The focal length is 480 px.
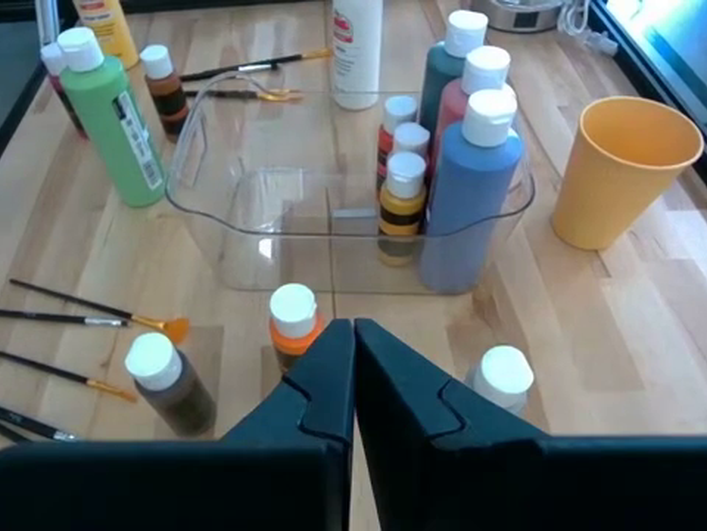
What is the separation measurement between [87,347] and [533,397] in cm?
34.3

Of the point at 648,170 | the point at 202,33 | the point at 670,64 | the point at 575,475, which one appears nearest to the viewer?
the point at 575,475

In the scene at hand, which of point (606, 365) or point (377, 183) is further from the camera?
point (377, 183)

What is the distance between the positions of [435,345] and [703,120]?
1.281ft

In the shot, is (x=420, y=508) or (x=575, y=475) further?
(x=420, y=508)

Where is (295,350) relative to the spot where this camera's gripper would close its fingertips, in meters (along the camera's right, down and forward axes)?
(-0.038, 0.034, 0.179)

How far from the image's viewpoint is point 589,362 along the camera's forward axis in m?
0.37

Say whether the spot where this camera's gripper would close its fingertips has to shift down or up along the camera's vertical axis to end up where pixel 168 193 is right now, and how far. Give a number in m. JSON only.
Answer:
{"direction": "up", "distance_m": 0.069}

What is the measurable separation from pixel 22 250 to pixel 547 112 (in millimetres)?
560

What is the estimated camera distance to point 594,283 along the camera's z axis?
0.41 metres

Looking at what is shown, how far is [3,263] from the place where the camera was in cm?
41.2

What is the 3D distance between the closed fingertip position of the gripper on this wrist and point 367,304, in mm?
284

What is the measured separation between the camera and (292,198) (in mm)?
464

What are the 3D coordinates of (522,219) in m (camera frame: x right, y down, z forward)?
(0.154, -0.043, 0.449)

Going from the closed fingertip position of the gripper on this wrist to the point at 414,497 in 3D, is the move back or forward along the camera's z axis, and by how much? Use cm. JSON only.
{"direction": "back", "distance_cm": 4.2}

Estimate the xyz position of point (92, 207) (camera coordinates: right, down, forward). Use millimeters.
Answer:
(-263, -58, 456)

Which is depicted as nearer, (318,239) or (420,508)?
(420,508)

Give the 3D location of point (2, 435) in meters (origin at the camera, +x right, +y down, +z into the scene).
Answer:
(-0.253, 0.123, 0.321)

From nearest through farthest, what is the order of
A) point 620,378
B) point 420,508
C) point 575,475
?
point 575,475, point 420,508, point 620,378

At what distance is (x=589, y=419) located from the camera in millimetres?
340

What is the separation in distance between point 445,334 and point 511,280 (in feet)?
0.26

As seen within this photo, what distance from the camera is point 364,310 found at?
0.39 meters

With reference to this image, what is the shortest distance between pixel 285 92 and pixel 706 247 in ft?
1.48

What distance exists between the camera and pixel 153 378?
25.1 cm

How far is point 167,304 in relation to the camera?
0.39 meters

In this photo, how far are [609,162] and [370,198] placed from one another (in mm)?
202

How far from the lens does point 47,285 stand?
39.9 centimetres
